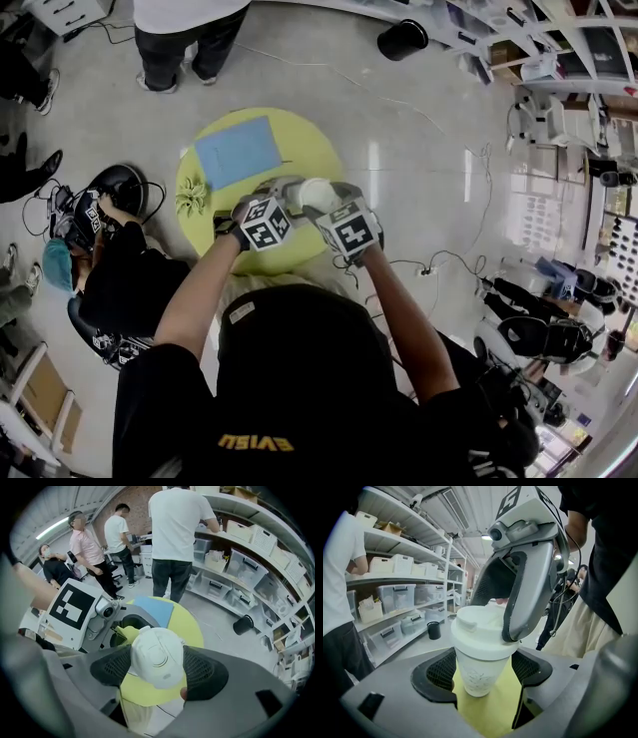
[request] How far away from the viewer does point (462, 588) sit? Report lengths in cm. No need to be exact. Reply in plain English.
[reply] The distance from the camera to point (462, 588) is 248 cm.
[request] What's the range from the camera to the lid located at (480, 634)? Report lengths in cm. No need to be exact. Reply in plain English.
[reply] The range from the camera to the lid located at (480, 634) is 5 cm.
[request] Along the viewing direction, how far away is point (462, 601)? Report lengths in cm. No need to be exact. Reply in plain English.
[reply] Judging by eye, point (462, 601) is 268 cm from the camera.
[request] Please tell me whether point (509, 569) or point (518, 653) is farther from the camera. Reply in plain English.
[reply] Looking at point (509, 569) and point (518, 653), the one further back is point (509, 569).
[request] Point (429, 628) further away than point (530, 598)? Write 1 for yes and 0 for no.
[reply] 1
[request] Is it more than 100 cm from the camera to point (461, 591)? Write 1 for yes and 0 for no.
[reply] 1
